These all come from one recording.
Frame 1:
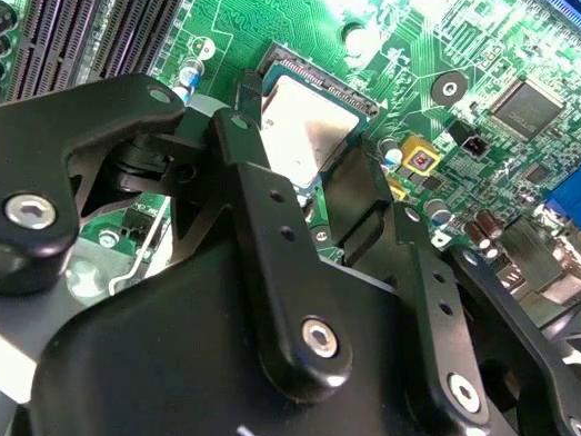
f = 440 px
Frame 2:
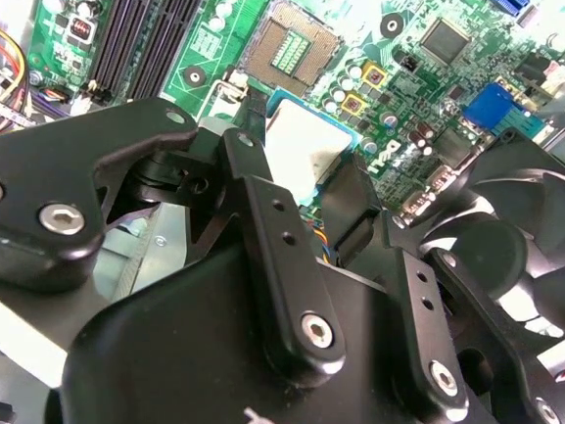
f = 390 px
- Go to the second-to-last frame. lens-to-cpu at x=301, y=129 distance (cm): 14.7
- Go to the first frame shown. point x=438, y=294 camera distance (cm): 9.6
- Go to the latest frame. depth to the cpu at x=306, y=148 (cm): 15.1
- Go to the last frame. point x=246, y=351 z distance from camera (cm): 6.5
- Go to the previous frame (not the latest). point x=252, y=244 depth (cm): 7.9
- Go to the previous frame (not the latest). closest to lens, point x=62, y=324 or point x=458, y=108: point x=62, y=324
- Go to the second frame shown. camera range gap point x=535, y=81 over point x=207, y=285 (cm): 13.0
